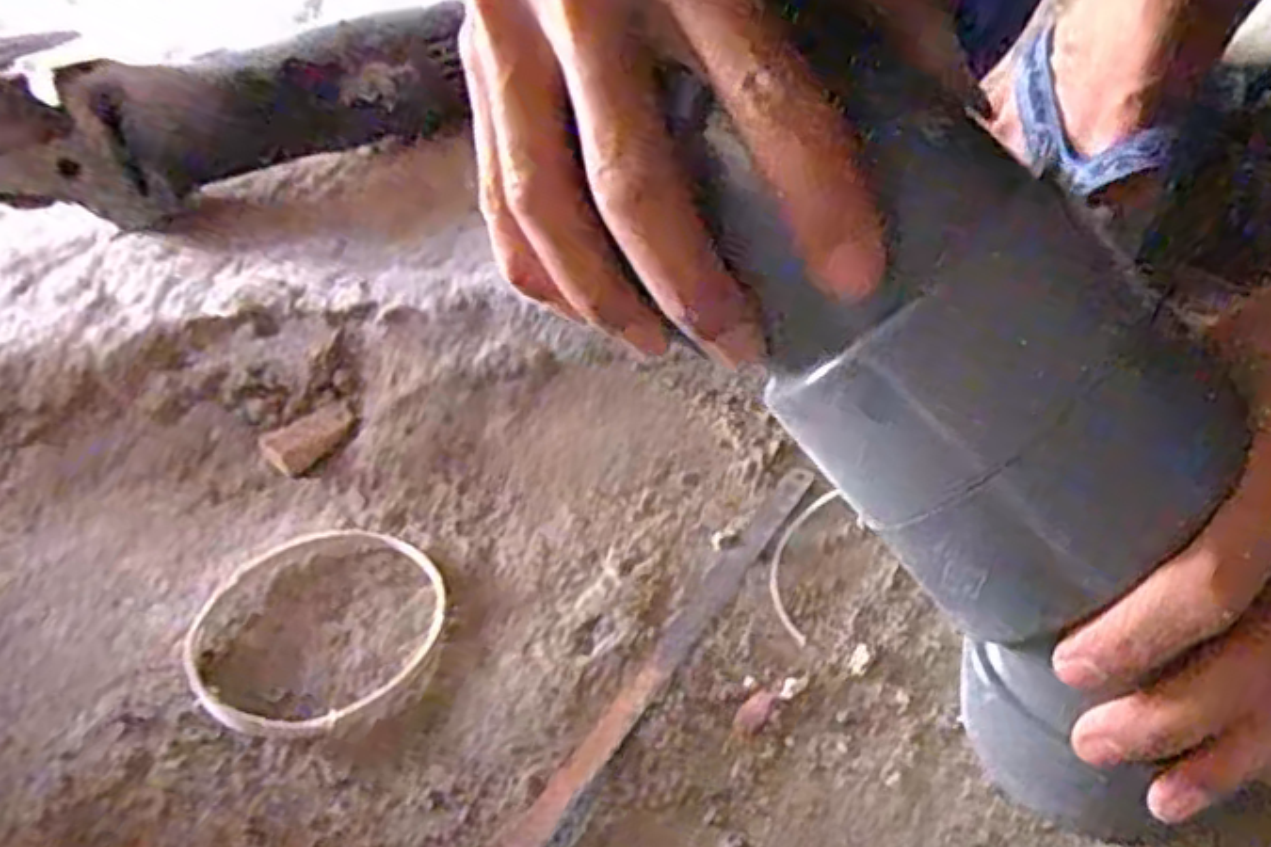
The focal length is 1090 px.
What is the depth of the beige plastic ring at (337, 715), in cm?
39.6
